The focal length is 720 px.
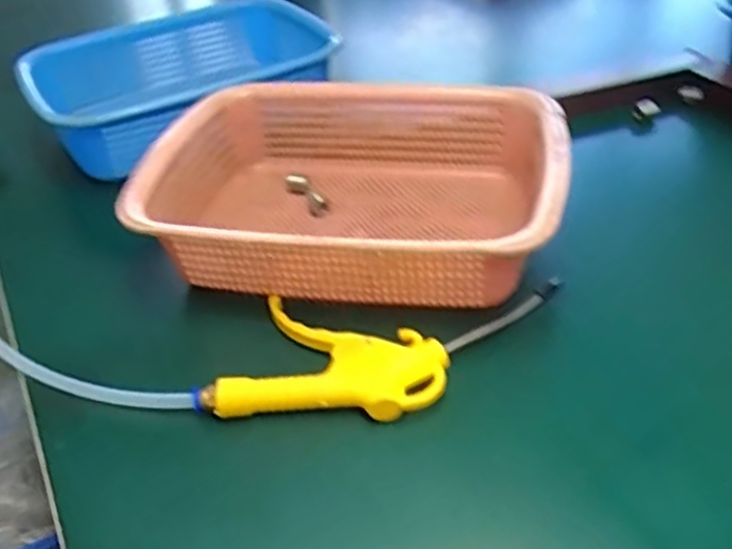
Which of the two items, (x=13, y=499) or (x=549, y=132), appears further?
(x=13, y=499)

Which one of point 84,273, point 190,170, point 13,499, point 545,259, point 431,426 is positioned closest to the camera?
point 431,426

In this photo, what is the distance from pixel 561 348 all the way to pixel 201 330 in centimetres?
25.8

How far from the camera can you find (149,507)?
426mm

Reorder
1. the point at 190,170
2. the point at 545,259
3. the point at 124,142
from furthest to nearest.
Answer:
the point at 124,142, the point at 190,170, the point at 545,259

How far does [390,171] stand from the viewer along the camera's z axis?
2.049ft

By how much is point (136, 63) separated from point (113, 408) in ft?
1.70

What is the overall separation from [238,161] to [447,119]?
0.592 ft

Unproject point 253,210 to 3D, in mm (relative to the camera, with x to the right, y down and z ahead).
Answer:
(-94, -53, 601)

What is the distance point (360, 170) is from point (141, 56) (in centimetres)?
35.5

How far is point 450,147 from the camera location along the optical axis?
0.60 meters

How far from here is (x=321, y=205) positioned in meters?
0.58

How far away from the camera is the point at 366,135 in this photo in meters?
0.62

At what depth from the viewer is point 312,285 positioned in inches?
18.89

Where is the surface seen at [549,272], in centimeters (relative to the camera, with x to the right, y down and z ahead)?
(12.4, -0.1, 48.8)

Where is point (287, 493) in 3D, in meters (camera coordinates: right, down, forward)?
(-0.045, 0.127, 0.418)

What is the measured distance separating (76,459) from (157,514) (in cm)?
6.3

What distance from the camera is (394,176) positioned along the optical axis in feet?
2.05

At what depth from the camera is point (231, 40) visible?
34.00 inches

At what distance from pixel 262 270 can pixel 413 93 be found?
0.22 metres

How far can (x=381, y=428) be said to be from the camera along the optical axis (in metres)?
0.42

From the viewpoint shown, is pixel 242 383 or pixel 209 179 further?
pixel 209 179

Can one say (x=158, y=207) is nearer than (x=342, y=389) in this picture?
No
